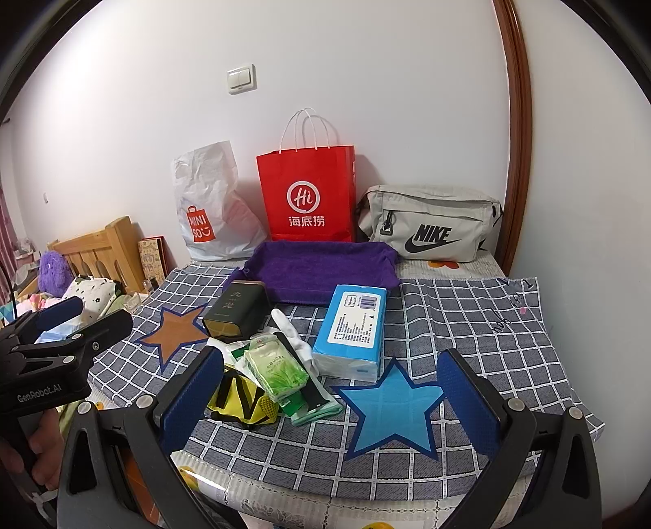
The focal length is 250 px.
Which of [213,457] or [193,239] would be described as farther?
[193,239]

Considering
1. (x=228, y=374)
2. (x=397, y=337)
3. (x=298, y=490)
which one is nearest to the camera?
(x=298, y=490)

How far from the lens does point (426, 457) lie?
0.738 ft

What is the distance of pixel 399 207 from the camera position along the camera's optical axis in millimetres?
574

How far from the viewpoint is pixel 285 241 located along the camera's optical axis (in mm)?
654

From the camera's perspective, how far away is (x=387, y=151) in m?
0.617

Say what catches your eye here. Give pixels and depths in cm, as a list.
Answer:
- checked tabletop (468,309): 44.4 cm
- purple tray (317,268): 59.9 cm

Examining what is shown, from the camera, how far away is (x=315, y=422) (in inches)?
11.38

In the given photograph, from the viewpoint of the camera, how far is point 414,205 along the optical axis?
56.4 cm

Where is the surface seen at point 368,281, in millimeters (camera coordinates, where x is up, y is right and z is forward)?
(-10, 80, 536)

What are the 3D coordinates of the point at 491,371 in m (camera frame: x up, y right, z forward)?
(-0.149, 0.253, 0.315)

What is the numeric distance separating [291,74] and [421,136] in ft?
1.319

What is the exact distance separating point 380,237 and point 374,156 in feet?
0.773

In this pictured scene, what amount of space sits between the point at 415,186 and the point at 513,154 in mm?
343

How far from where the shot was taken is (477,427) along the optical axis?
0.210 feet

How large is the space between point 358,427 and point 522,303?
16.99 inches

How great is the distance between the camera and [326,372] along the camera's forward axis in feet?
1.140

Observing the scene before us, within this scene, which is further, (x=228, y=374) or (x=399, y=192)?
(x=399, y=192)
